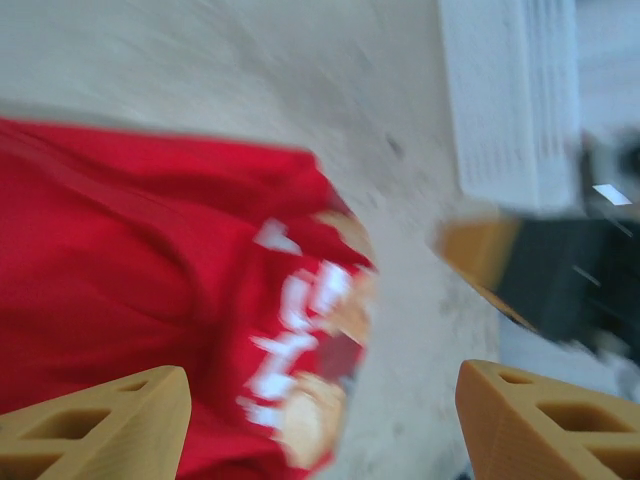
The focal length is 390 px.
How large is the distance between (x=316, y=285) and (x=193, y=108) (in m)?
0.137

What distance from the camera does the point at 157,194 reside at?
209mm

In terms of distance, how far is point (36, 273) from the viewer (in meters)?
0.169

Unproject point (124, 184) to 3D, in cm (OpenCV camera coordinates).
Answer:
(-9.9, -2.7, 20.0)

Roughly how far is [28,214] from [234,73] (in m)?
0.158

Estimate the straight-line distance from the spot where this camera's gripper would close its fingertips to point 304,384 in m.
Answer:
0.152

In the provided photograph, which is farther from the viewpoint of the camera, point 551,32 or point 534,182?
point 551,32

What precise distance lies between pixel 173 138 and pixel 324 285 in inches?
4.89

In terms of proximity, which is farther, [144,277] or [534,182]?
[534,182]

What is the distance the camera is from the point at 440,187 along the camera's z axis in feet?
1.621

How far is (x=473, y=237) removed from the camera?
190 millimetres

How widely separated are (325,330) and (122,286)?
0.389 feet

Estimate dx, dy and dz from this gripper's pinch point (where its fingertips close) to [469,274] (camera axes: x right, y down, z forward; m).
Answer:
(0.073, -0.016, 0.093)

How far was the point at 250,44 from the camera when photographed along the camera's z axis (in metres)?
0.276

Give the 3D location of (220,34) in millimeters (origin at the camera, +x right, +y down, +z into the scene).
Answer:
(-64, -135, 258)

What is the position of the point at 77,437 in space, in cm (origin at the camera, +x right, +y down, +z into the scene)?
(-4.5, 3.8, 7.3)

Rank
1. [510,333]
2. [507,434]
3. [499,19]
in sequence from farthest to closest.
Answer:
[510,333] → [499,19] → [507,434]

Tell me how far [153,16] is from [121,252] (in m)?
0.140

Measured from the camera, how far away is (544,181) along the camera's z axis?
1.949 feet

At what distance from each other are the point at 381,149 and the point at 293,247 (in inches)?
7.99

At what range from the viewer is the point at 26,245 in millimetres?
168

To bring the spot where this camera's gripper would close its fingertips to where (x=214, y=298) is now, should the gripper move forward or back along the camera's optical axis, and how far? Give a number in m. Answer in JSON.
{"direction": "forward", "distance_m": 0.102}

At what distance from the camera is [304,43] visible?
12.44 inches

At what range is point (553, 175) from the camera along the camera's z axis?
60.5cm

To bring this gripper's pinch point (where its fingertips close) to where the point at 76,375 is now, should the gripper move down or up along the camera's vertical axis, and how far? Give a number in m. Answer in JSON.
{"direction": "down", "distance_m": 0.029}

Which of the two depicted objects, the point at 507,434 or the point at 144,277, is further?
the point at 144,277

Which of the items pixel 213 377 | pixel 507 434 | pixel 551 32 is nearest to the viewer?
pixel 507 434
